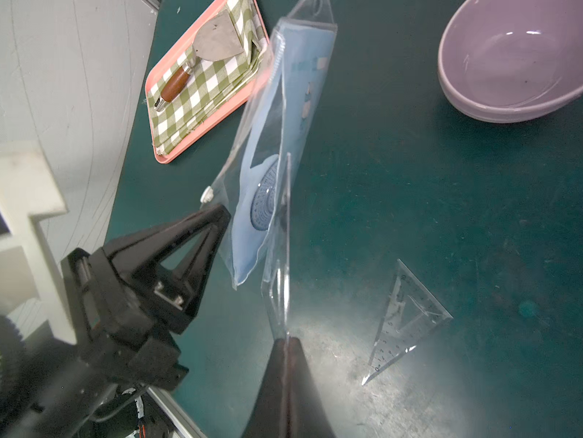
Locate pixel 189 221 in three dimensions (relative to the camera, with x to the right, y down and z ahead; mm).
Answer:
(-68, 1, 160)

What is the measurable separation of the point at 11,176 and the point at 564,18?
1.293 ft

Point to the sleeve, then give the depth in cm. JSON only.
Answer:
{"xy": [229, 178], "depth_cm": 17.5}

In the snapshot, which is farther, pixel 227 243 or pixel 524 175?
pixel 524 175

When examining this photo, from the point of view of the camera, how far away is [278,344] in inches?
3.51

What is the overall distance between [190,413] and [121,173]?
504mm

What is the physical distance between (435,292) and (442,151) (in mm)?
142

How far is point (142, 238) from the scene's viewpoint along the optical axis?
0.501 feet

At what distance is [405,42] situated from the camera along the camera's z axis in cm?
30.6

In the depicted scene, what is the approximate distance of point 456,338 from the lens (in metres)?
0.252

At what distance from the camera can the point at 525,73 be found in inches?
9.33

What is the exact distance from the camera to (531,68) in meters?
0.235

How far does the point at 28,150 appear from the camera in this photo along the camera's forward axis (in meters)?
0.096

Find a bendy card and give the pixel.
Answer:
(304,95)

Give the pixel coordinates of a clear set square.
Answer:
[397,330]

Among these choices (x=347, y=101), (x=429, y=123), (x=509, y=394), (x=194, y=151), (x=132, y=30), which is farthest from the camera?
(x=132, y=30)

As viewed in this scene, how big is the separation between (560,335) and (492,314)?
0.046 metres

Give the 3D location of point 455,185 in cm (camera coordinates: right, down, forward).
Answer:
(17.2, -3.3, 26.6)

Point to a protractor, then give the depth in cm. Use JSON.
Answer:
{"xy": [263, 200], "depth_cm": 20.0}

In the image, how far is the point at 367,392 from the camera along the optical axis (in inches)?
11.17

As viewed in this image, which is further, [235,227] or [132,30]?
[132,30]
